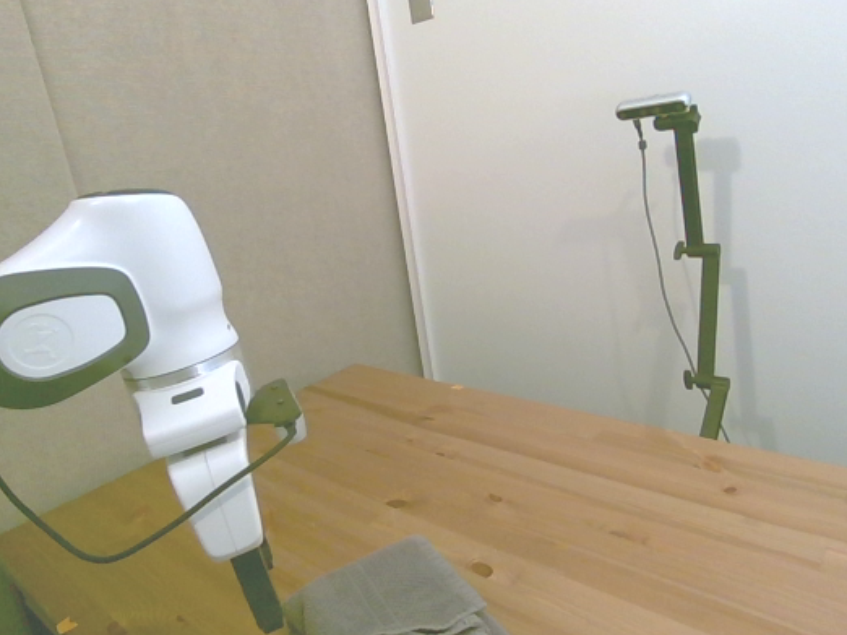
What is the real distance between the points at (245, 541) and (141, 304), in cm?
17.5
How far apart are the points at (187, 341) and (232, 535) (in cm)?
13.8
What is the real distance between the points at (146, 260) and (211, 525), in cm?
18.4
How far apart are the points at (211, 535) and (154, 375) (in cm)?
11.9
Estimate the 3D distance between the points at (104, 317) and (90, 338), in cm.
1.6
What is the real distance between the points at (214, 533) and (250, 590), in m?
0.089
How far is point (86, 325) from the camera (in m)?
0.405
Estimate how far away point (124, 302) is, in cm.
42.1
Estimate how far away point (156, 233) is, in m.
0.446
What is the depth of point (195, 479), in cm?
42.2
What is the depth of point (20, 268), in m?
0.402
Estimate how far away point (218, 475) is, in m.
0.426
